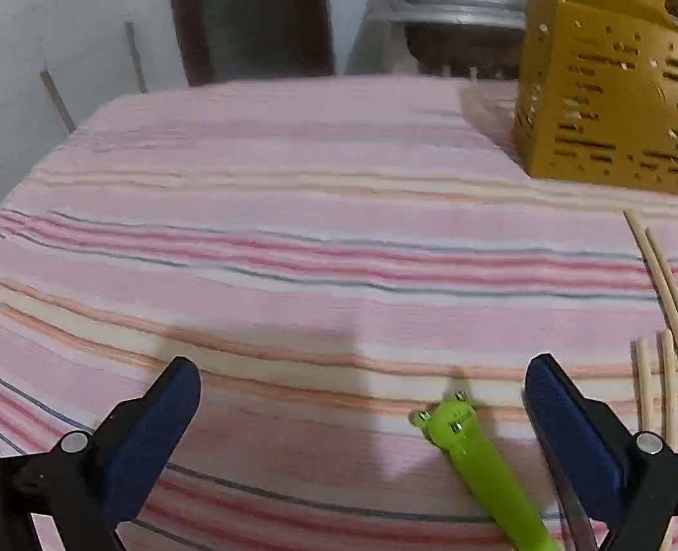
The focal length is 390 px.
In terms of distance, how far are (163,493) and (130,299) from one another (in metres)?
0.11

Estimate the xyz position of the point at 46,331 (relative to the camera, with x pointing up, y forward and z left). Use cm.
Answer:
(-3.6, 18.6, 17.4)

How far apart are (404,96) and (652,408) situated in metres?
0.34

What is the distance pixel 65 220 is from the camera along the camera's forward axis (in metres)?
0.26

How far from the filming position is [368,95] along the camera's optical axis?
14.27 inches

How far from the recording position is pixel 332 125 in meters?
0.32

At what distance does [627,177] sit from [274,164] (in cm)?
27.2

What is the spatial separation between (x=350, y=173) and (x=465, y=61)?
88.9cm

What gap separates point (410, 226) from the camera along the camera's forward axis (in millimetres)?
225

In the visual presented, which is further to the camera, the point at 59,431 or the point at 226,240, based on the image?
the point at 226,240

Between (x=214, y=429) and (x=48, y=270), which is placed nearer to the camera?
(x=214, y=429)

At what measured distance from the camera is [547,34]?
0.629 feet

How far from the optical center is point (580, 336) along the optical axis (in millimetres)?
162

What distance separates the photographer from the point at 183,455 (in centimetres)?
14.2

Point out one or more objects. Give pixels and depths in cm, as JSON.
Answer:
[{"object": "green frog-headed utensil", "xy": [489, 476], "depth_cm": 12.1}, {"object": "yellow perforated utensil holder", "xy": [617, 98], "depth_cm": 19.6}]

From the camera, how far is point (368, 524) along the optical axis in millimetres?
121

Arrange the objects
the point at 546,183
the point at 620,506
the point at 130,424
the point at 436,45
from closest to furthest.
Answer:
the point at 620,506 < the point at 130,424 < the point at 546,183 < the point at 436,45

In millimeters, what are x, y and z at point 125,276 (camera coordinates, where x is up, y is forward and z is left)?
(-2, 214, 129)
